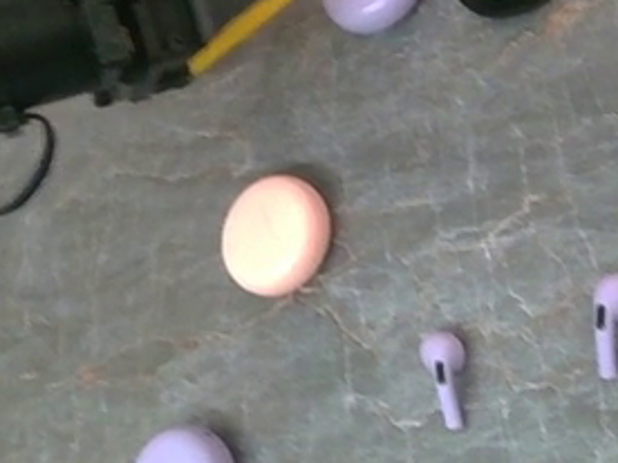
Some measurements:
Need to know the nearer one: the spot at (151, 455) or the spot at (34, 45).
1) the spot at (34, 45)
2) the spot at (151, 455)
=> 1
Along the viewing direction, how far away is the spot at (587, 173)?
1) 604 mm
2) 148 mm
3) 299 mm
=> 3
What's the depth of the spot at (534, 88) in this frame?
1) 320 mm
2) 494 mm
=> 1
